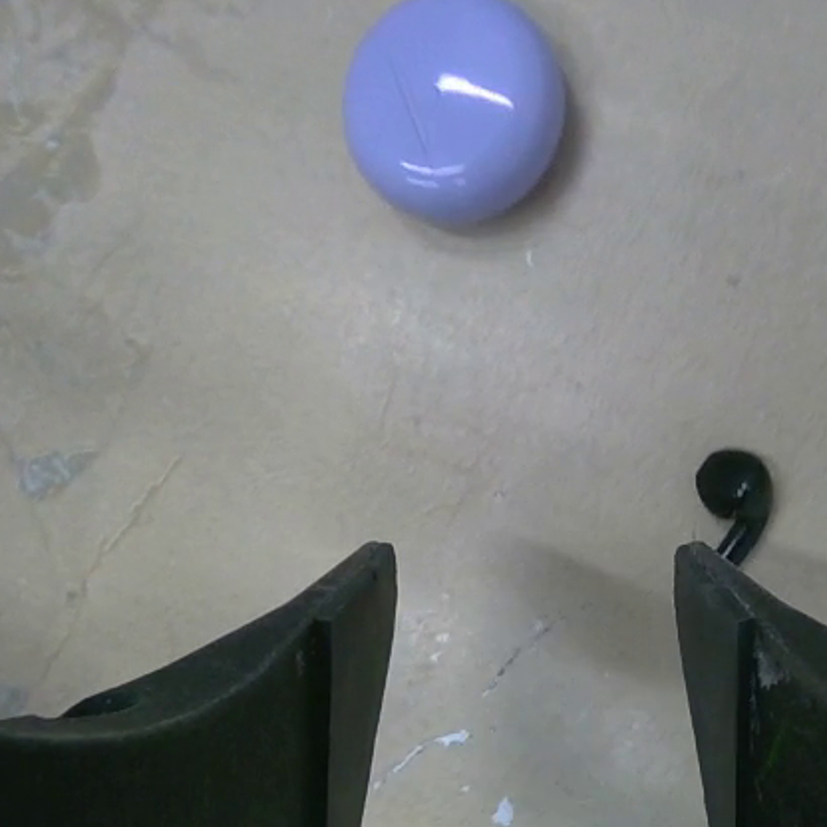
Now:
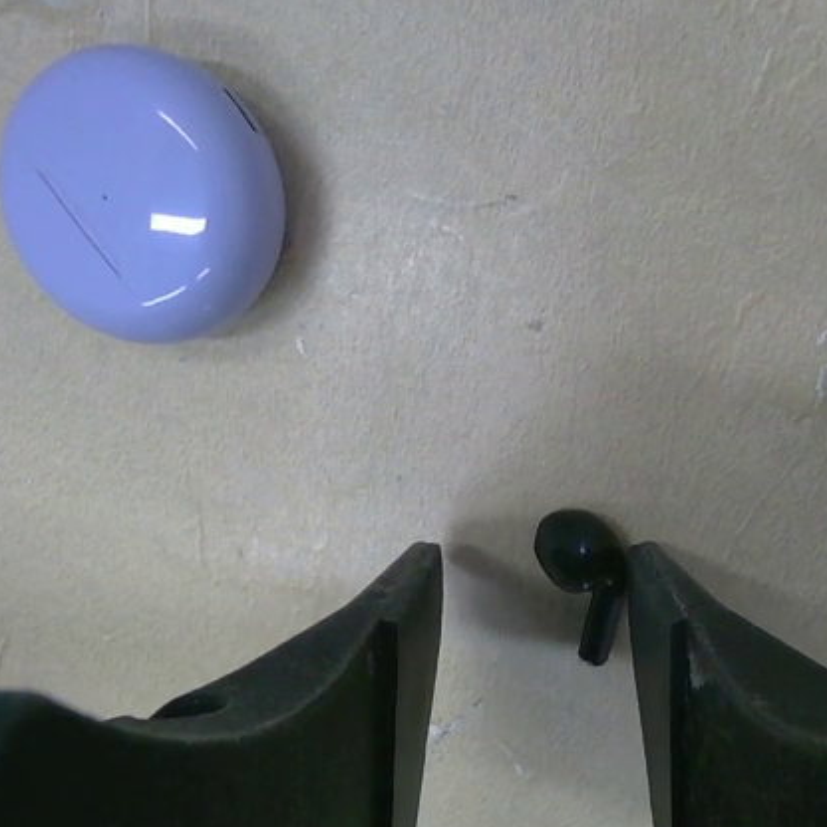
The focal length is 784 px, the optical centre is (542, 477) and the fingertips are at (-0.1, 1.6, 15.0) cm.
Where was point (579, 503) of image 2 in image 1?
[728, 440]
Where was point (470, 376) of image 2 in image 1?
[665, 311]
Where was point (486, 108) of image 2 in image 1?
[739, 103]
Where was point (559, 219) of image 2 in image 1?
[774, 200]
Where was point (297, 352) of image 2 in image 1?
[524, 262]
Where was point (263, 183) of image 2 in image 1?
[555, 112]
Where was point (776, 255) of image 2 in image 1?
out of view
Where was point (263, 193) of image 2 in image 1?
[553, 119]
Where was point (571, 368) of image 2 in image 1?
[753, 322]
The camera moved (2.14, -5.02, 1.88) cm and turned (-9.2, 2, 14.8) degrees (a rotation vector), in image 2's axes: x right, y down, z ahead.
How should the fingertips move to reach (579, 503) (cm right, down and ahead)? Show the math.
Match in image 1: (728, 440)
Lens distortion: small
Without the rotation = (728, 440) rotated by (9.2, -2, -14.8) degrees = (672, 270)
Parallax in y = 270 - 503 = -233 px
Pixels from centre = 270 - 477 = -207 px
Depth = (focal length * move down - pixels from centre * move ahead) / parallax = (784 * (-5.02) - (-207) * 1.88) / (-233) = (-3935.68 - (-389.16)) / (-233) = -3546.52 / (-233) = 15.2 cm
Right of the camera = (x - centre x) * depth / focal length = (579 - 542) * 15.2 / 784 = 0.7 cm
Down from the camera = (y - centre y) * depth / focal length = (503 - 477) * 15.2 / 784 = 0.5 cm
From the fingertips = (right, down, depth) - fingertips = (0.7, 0.5, 15.2) - (-0.1, 1.6, 15.0) = (0.8, -1.1, 0.2) cm
Between the fingers? maybe
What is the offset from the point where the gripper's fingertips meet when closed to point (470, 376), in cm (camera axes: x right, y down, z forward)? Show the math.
Match in image 1: (665, 311)
Lens distortion: small
Without the rotation = (665, 311) rotated by (9.2, -2, -14.8) degrees = (578, 152)
Parallax in y = 152 - 376 = -224 px
Pixels from centre = 152 - 477 = -325 px
Depth = (focal length * move down - pixels from centre * move ahead) / parallax = (784 * (-5.02) - (-325) * 1.88) / (-224) = (-3935.68 - (-611)) / (-224) = -3324.68 / (-224) = 14.8 cm
Right of the camera = (x - centre x) * depth / focal length = (470 - 542) * 14.8 / 784 = -1.4 cm
Down from the camera = (y - centre y) * depth / focal length = (376 - 477) * 14.8 / 784 = -1.9 cm
From the fingertips = (right, down, depth) - fingertips = (-1.4, -1.9, 14.8) - (-0.1, 1.6, 15.0) = (-1.3, -3.5, -0.2) cm
Between the fingers? no
